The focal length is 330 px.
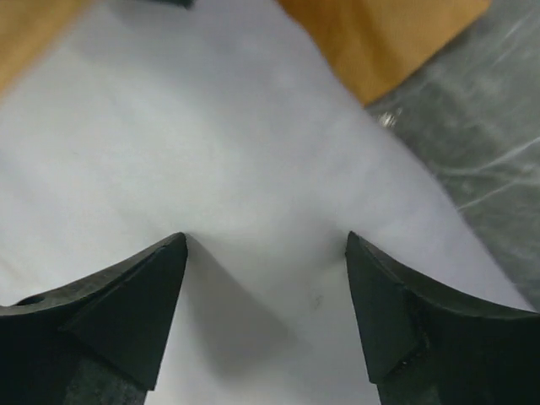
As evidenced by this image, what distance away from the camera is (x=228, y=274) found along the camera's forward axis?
0.15 metres

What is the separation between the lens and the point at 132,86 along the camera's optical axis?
5.67 inches

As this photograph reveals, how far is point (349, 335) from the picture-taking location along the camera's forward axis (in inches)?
5.93

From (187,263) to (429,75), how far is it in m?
0.23

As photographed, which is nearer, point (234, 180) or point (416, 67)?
point (234, 180)

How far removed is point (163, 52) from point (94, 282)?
100 millimetres

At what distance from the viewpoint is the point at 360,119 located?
15.4 cm

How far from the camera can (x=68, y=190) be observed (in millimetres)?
156

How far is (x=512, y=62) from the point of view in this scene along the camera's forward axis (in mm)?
232

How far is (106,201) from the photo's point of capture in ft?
0.50

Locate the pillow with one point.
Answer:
[252,152]

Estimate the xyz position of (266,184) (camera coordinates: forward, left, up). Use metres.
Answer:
(0.145, 0.005, 0.007)

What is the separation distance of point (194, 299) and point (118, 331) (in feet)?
0.21

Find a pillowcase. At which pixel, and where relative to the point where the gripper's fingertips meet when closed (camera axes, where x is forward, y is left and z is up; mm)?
(380, 33), offset (104, -85, 147)

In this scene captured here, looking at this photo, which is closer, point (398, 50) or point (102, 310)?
point (102, 310)

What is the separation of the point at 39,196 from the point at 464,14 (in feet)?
0.91

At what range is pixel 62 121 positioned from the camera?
154 mm

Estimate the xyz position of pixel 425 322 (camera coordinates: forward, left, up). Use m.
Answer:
(0.069, -0.031, -0.026)
